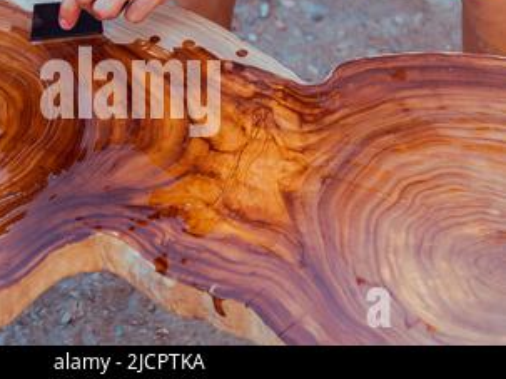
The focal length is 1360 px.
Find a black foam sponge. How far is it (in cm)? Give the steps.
Pixel: (54, 29)
Opposite edges: (32, 22), (102, 29)
Size in pixels = √((102 − 32)² + (29 − 22)²) = 70 px
Real size ≈ 6.5 cm
Distance = focal length × real size ÷ size in pixels = 1360 × 6.5 ÷ 70 = 126.3 cm
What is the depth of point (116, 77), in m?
1.21
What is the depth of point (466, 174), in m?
1.13
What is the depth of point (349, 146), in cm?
114.9
